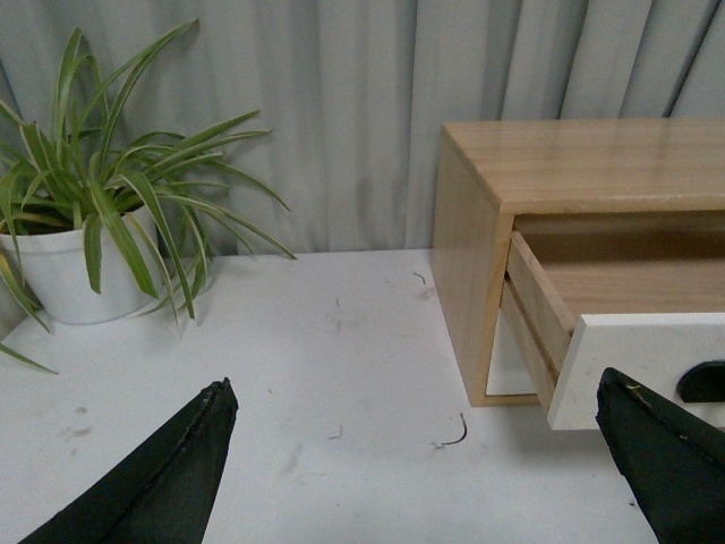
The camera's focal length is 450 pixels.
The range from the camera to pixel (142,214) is 505mm.
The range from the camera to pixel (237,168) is 607mm.
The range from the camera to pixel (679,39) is 522mm.
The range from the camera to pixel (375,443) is 395mm.
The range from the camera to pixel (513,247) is 330mm.
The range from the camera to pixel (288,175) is 624mm.
